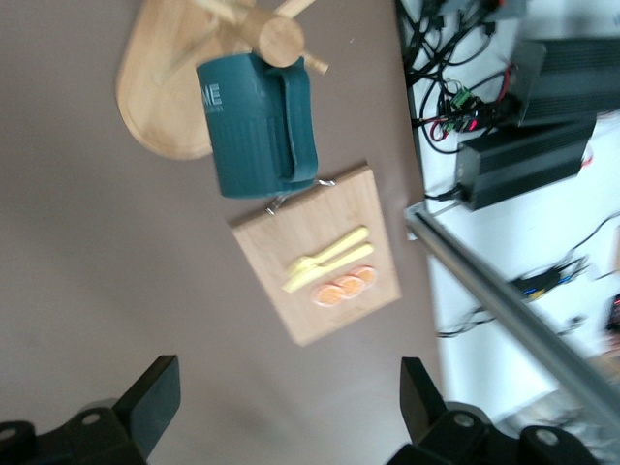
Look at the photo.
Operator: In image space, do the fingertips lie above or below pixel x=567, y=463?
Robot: Above
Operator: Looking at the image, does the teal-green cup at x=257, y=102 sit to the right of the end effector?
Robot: No
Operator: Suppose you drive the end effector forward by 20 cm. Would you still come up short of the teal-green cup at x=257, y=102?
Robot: No
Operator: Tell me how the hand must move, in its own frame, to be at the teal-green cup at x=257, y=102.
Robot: 2.5 cm to the left, 14.0 cm up, 8.3 cm forward
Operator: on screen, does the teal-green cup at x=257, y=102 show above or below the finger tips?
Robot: Above
